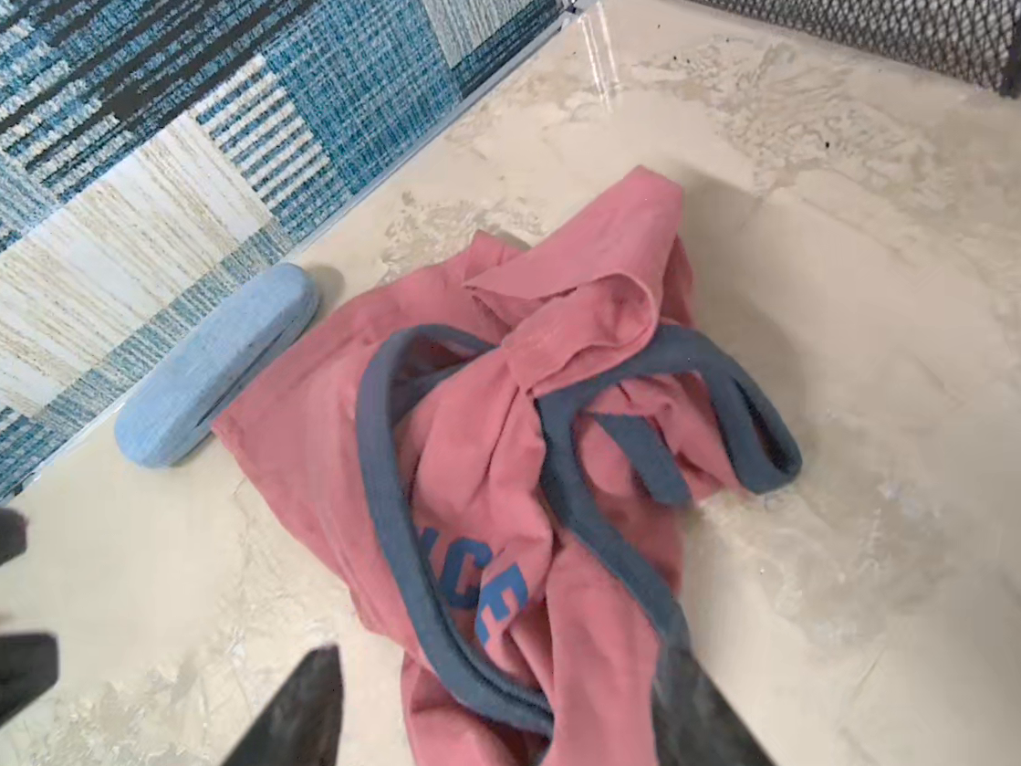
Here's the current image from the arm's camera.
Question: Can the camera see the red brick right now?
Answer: no

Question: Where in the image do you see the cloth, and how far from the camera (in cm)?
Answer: (484, 482), 26cm

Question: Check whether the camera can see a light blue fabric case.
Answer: yes

